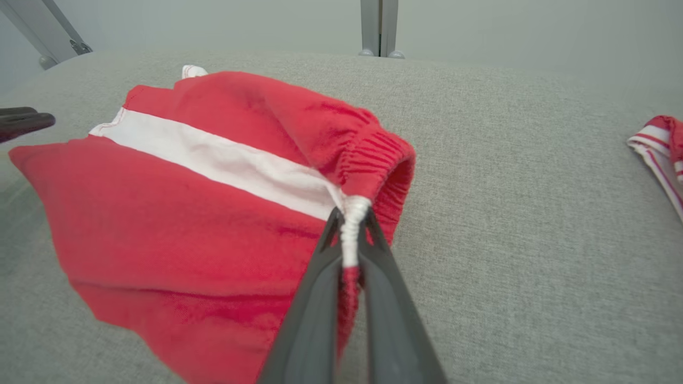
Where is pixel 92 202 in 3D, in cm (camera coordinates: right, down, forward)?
(-17.3, 0.8, 17.7)

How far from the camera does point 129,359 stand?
136mm

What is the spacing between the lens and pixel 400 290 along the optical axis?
2.63 inches

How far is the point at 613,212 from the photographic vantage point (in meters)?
0.16

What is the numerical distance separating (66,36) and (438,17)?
46.23 inches

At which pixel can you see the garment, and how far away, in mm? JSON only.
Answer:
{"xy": [176, 213], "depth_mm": 165}

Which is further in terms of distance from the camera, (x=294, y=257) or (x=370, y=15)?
(x=370, y=15)

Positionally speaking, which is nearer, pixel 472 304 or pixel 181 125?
pixel 472 304

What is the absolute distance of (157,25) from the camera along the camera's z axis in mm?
724

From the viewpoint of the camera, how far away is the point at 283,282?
0.14 meters

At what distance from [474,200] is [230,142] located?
168 millimetres

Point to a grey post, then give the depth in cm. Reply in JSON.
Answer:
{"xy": [374, 27], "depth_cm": 56.6}

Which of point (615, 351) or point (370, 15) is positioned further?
point (370, 15)

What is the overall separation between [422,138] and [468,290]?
0.12 m

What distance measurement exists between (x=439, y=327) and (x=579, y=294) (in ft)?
0.26

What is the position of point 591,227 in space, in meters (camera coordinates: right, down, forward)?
(0.154, 0.022, 0.157)

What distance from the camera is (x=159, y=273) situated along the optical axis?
15.1cm

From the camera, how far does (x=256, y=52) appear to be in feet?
1.13

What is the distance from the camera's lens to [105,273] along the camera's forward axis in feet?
0.52
